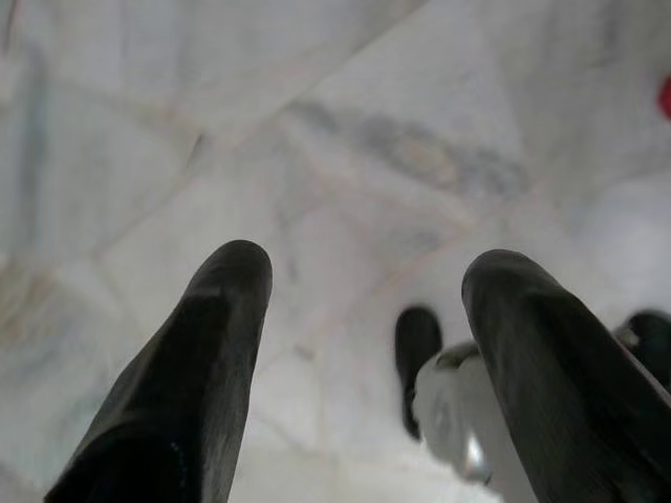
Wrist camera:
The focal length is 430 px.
Which one's nearer, pixel (51, 140) or pixel (401, 237)? Return JSON. Answer: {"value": "pixel (401, 237)"}
I'm trying to tell which is farther from the camera, pixel (496, 210) or pixel (89, 64). Return JSON. Answer: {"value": "pixel (89, 64)"}
What's the camera depth reading for pixel (375, 206) in inches? Return JSON. Answer: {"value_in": 25.6}
Pixel (470, 160) is how far from the camera in inches? Return JSON. Answer: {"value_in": 25.2}
